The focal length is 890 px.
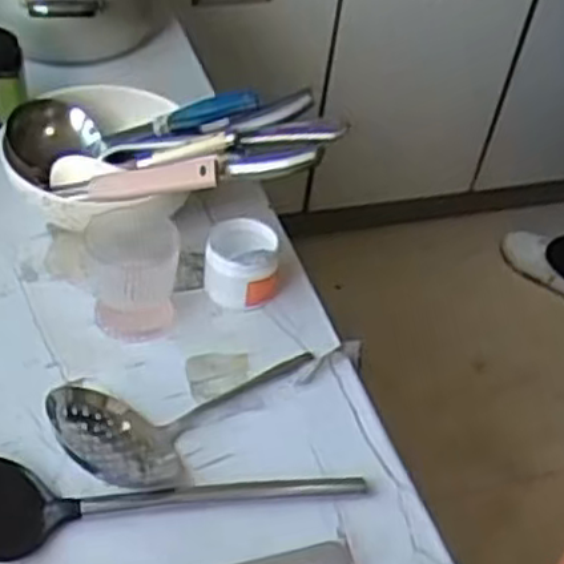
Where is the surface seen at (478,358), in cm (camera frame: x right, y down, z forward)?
(41.3, 16.3, 189.1)

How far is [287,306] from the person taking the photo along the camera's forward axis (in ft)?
2.86

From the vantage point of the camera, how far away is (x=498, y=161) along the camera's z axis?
6.775 ft

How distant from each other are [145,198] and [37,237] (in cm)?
15.0

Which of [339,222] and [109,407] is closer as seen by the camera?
[109,407]

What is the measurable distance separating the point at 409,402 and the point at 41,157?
109.9cm

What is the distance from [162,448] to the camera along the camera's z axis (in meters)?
0.72

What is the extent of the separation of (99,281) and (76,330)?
0.06 metres

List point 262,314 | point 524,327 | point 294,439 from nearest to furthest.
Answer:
1. point 294,439
2. point 262,314
3. point 524,327

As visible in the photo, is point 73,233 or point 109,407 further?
point 73,233

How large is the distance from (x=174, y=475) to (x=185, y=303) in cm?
22.3

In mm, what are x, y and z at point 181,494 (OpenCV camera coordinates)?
(-79, 166, 683)

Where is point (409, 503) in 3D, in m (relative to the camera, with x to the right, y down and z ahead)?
(0.103, 0.180, 0.713)

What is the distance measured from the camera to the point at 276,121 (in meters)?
0.91

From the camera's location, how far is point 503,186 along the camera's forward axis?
7.064ft

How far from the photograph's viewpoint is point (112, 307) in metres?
0.81

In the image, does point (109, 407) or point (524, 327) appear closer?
point (109, 407)

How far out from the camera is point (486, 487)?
67.61 inches

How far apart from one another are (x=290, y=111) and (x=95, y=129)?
20.2cm

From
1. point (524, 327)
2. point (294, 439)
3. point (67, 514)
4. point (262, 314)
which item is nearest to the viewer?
point (67, 514)

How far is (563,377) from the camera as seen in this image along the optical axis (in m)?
1.90

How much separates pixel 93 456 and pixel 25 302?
0.709 ft

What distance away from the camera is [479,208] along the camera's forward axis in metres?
2.13
